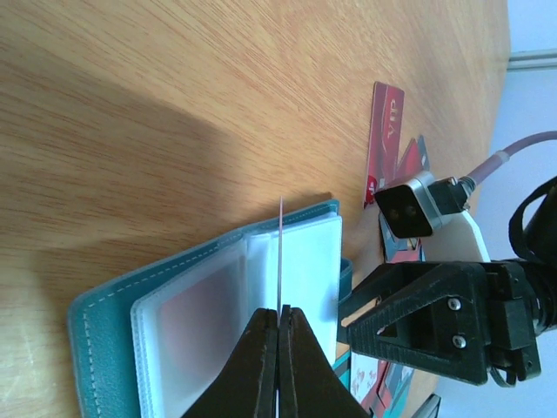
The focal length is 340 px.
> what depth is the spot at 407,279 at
24.3 cm.
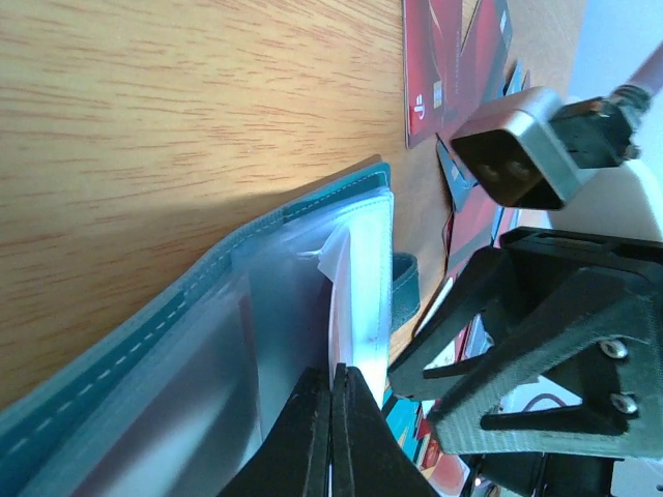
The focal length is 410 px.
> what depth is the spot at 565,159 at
13.9 cm.
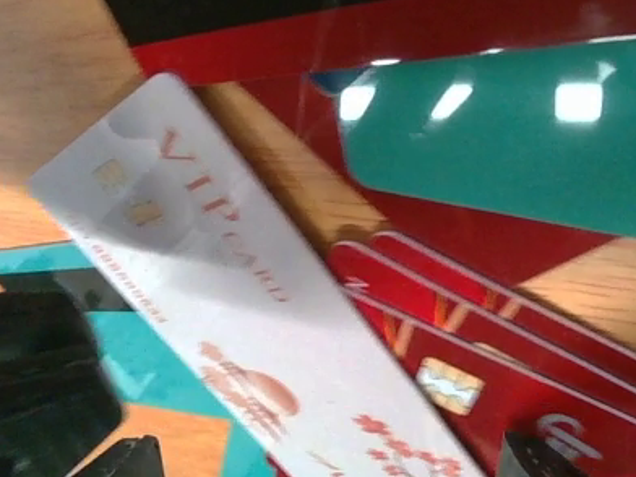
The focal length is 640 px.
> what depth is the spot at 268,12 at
6.5 cm.
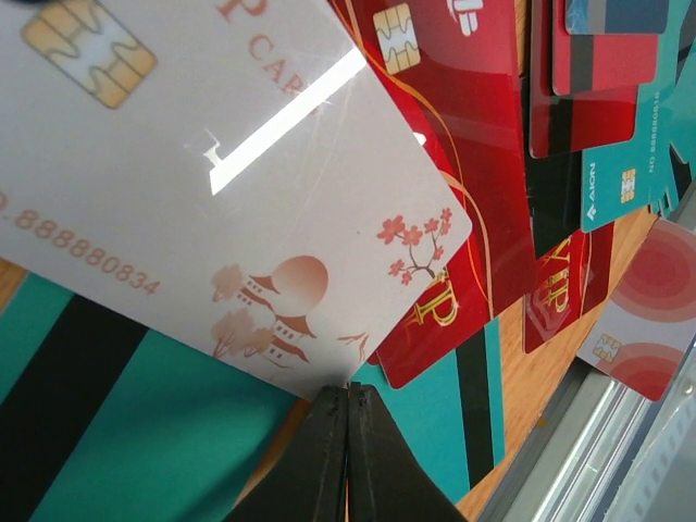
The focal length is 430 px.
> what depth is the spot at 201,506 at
8.3 cm.
